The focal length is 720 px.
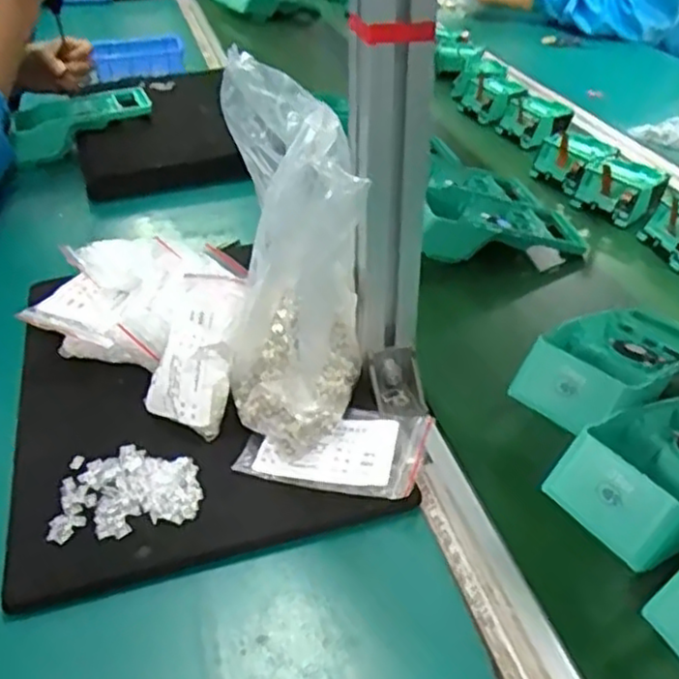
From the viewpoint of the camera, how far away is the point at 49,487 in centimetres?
47.4

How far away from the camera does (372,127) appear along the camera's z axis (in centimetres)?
43.5

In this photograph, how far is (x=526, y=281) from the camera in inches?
28.17

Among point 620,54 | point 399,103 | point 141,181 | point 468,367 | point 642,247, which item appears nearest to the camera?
point 399,103

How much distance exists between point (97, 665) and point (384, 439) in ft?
0.720

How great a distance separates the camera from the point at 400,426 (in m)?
0.499

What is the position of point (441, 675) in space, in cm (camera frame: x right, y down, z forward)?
(5.2, 17.1, 36.9)

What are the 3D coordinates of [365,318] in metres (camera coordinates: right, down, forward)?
(0.018, -0.015, 0.520)

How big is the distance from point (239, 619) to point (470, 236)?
1.417 ft

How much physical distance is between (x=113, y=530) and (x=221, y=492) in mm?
69

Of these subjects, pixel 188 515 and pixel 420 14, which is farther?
pixel 188 515

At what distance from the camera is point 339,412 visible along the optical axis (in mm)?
509

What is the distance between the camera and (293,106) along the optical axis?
0.432m

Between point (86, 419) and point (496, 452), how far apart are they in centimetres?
29.9

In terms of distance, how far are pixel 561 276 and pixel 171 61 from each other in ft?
2.781

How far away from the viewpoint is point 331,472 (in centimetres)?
47.5

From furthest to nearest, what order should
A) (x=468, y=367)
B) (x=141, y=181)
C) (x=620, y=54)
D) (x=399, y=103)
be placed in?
1. (x=620, y=54)
2. (x=141, y=181)
3. (x=468, y=367)
4. (x=399, y=103)

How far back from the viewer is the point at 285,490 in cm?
46.4

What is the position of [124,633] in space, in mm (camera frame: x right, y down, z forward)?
(-118, 161, 397)

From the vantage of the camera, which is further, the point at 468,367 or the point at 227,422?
the point at 468,367

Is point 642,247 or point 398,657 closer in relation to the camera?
point 398,657

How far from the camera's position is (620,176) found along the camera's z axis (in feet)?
2.516

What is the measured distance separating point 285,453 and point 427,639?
15.1 centimetres
